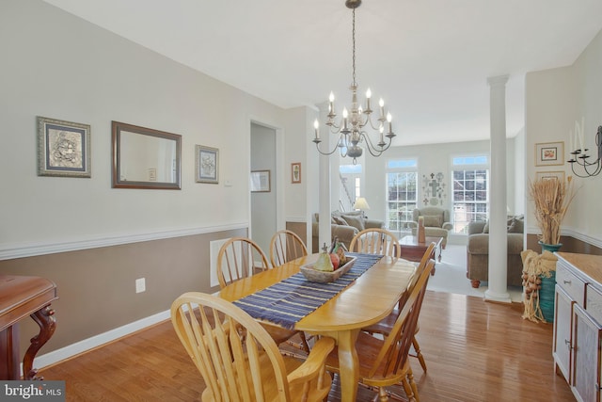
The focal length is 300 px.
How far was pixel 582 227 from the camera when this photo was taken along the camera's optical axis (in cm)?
285

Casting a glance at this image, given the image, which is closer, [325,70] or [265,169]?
[325,70]

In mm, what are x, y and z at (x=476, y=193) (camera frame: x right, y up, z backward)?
(4484, 192, -7574)

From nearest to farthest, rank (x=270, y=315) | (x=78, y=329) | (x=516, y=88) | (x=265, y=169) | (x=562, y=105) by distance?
(x=270, y=315) < (x=78, y=329) < (x=562, y=105) < (x=516, y=88) < (x=265, y=169)

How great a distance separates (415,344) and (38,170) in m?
2.83

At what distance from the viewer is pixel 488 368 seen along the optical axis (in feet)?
6.84

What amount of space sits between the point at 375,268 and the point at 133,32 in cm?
274

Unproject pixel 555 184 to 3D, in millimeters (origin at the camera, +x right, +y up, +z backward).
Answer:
(2519, 168, -2934)

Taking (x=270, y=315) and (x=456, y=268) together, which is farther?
(x=456, y=268)

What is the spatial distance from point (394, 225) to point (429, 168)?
1.84 metres

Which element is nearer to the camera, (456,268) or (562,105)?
(562,105)

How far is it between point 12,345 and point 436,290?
3957mm

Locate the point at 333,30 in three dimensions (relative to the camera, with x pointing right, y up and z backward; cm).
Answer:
(27, 141, -246)

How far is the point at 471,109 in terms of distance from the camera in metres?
4.75

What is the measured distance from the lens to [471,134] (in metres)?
6.75

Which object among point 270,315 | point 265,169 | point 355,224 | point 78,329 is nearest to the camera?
point 270,315

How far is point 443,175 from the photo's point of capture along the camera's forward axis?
7.88 meters

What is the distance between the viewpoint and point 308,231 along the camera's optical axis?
175 inches

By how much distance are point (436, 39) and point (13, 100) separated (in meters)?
3.24

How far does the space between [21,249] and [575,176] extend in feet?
15.8

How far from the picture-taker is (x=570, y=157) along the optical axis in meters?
3.06

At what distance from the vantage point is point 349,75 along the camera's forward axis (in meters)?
3.37

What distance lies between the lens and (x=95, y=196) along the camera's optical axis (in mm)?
2375
